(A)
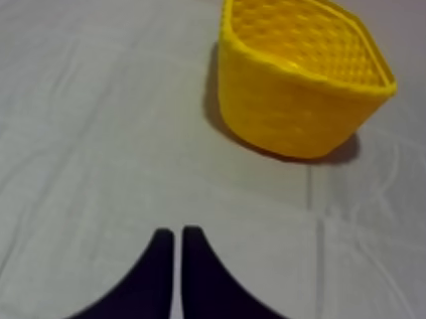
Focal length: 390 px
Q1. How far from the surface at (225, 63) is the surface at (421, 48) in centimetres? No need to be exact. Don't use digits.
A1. forty-five centimetres

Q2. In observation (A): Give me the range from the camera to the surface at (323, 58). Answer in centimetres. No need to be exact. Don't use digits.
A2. forty-eight centimetres

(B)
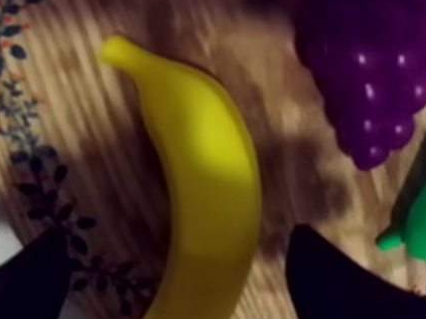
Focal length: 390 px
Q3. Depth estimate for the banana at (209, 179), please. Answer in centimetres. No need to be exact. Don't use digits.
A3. twelve centimetres

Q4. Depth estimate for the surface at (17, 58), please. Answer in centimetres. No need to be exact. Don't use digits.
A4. thirteen centimetres

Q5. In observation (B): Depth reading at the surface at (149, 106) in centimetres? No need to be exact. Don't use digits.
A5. thirteen centimetres

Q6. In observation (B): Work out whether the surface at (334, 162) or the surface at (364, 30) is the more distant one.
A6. the surface at (334, 162)

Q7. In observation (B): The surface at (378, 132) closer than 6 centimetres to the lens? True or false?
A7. false

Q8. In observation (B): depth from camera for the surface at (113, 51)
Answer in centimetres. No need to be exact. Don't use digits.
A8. thirteen centimetres

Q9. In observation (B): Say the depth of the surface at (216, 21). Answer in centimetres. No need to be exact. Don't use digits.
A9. fourteen centimetres

